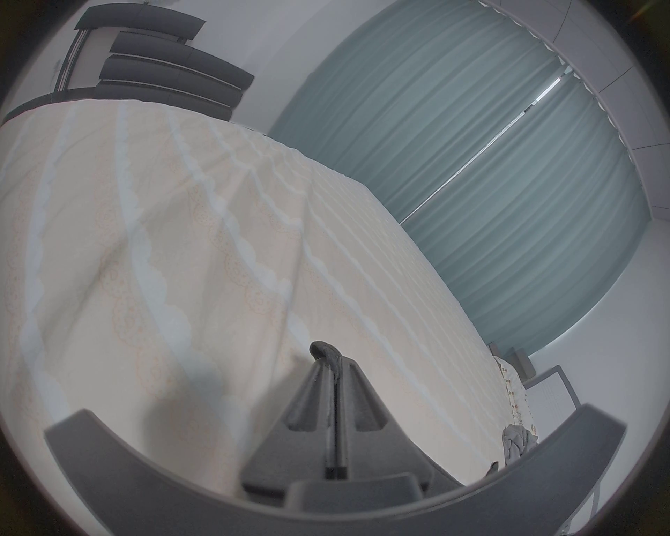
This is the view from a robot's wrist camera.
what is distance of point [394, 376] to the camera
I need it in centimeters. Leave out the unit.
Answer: 16.8
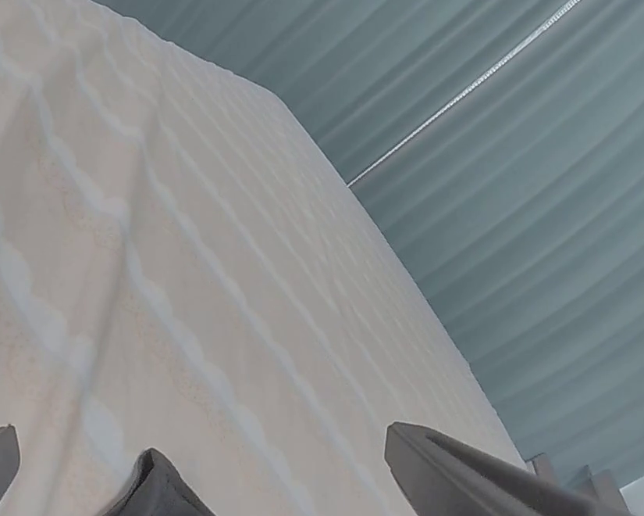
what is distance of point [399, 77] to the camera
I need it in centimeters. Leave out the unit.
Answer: 128.3
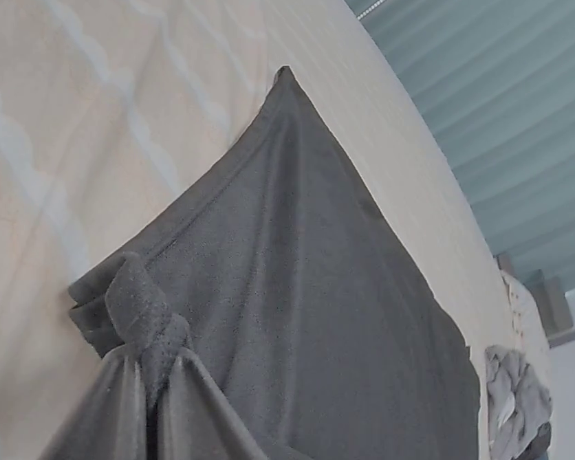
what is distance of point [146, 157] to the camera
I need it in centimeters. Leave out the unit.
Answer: 17.9
